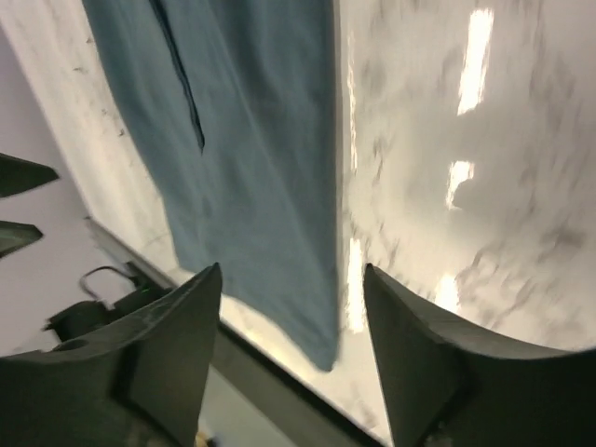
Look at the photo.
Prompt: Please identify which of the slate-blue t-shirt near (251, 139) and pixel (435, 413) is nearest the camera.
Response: Of the slate-blue t-shirt near (251, 139) and pixel (435, 413), the shallower in depth is pixel (435, 413).

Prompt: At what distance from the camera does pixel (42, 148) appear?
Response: Looking through the camera, pixel (42, 148) is about 67.8 cm away.

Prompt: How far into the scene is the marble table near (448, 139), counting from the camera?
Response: The distance from the camera to the marble table near (448, 139) is 14.4 cm.

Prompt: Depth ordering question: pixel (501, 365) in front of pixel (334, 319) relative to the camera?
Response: yes

